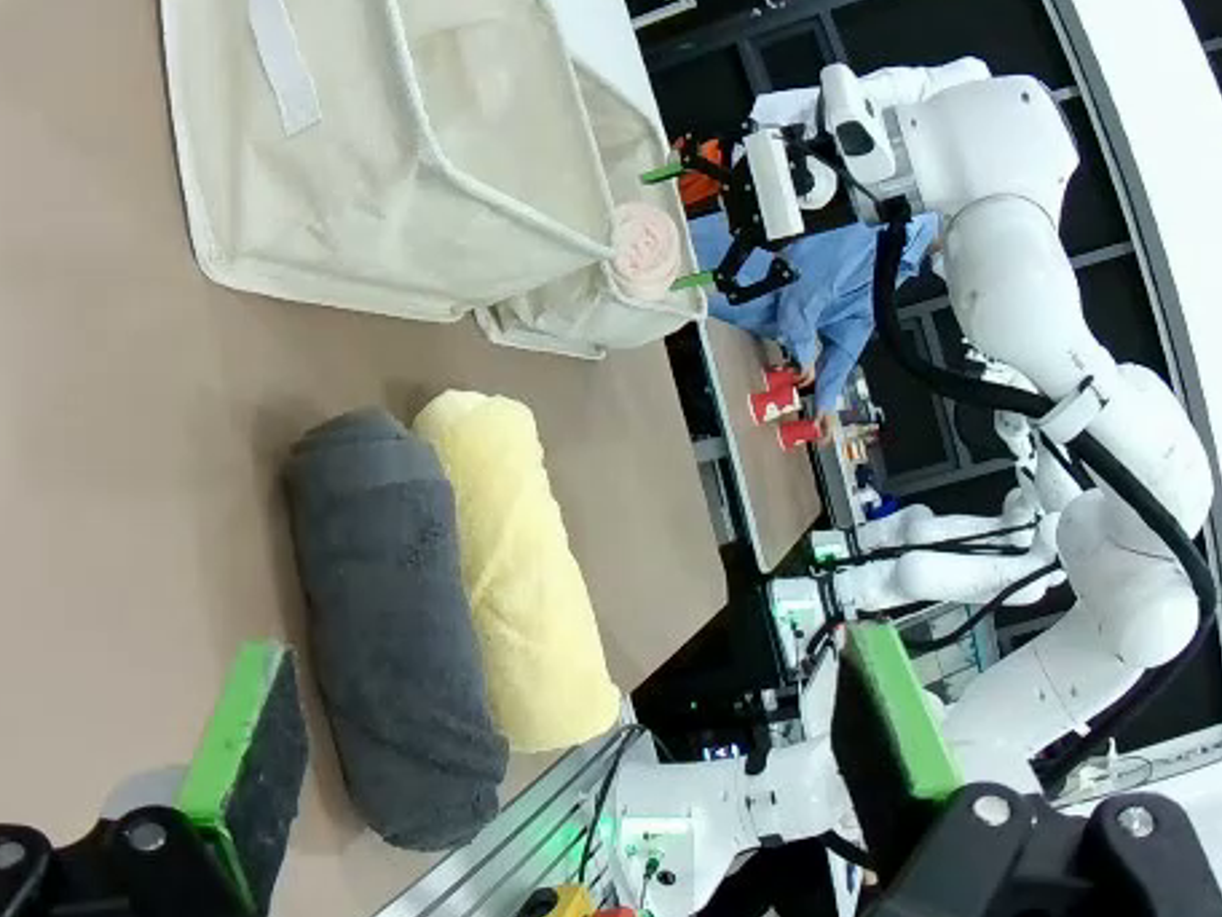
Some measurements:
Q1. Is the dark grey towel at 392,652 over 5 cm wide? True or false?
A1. True.

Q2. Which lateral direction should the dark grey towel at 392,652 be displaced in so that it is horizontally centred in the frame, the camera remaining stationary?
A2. right

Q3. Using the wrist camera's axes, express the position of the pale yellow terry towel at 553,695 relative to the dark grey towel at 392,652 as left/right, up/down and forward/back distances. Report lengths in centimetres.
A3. right by 7.2, down by 6.0, forward by 12.4

